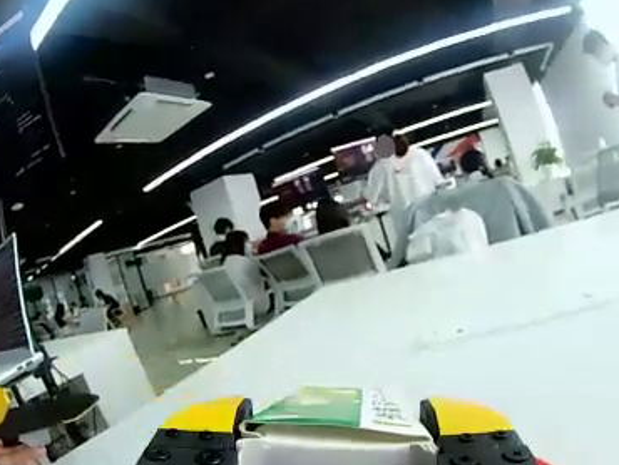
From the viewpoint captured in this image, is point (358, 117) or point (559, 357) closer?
point (559, 357)

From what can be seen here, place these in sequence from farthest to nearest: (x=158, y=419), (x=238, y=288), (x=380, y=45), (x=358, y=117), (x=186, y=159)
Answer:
1. (x=358, y=117)
2. (x=186, y=159)
3. (x=380, y=45)
4. (x=238, y=288)
5. (x=158, y=419)

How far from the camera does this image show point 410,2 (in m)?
3.023

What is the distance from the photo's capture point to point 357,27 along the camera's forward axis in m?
3.301

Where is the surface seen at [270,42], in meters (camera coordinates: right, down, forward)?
(-0.411, -1.879, 3.145)

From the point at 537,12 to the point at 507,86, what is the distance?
1515 millimetres

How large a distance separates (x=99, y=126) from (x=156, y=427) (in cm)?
374.1

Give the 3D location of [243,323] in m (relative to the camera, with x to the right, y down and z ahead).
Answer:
(-0.553, 0.753, 2.848)

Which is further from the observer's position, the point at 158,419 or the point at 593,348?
the point at 158,419

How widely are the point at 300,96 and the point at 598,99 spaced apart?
4120 mm

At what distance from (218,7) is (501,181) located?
2.492m

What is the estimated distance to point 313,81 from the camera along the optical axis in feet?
13.787

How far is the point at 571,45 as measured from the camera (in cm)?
357.6

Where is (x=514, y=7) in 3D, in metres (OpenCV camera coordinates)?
(2.530, -2.905, 3.276)

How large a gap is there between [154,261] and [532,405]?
5.497 meters

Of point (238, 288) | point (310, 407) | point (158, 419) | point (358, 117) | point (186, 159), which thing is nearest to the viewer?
point (310, 407)

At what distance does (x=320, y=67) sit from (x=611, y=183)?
334.6 centimetres

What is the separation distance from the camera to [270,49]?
327.4cm

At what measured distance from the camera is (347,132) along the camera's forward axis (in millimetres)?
5391

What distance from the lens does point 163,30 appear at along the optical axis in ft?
7.830

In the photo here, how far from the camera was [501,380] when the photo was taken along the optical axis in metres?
0.308

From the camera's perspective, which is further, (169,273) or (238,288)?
(169,273)

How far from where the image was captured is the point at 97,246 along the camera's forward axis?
507.7cm
